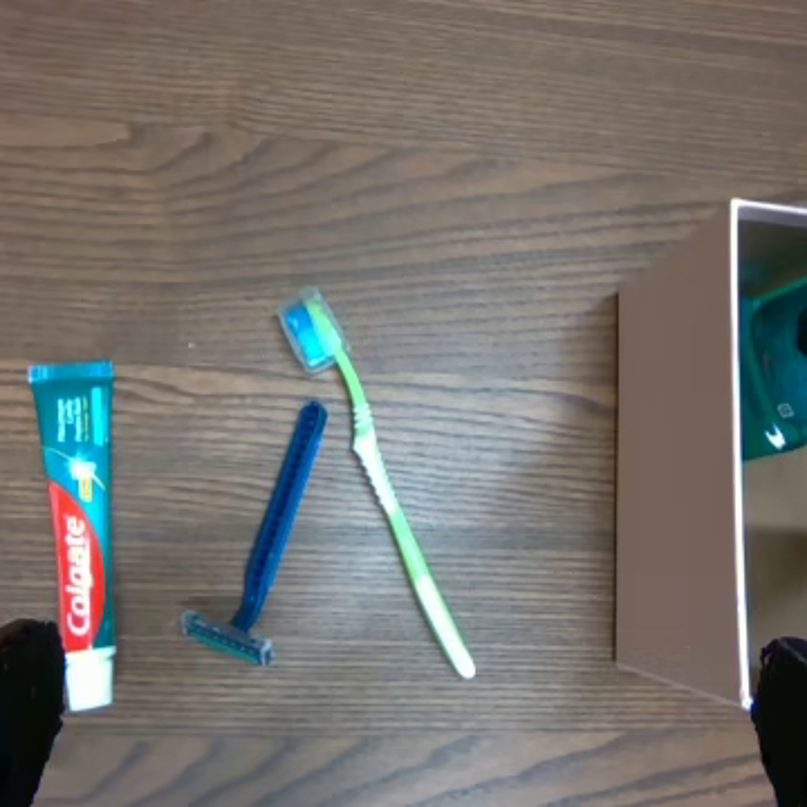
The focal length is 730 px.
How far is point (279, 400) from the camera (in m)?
0.339
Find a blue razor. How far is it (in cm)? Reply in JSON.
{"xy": [227, 637], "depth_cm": 30.9}
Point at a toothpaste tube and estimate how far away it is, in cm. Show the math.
Position in the image: (72, 388)
Endpoints: (71, 364), (74, 709)
Size in pixels = √((74 - 71)² + (709 - 364)²) = 345 px
Real size ≈ 14.4 cm
Distance = focal length · real size / size in pixels = 730 · 14.4 / 345 = 30.5 cm
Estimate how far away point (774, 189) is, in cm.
40.4
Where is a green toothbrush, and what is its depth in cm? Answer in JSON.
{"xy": [310, 328], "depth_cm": 33.6}
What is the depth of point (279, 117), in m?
0.369
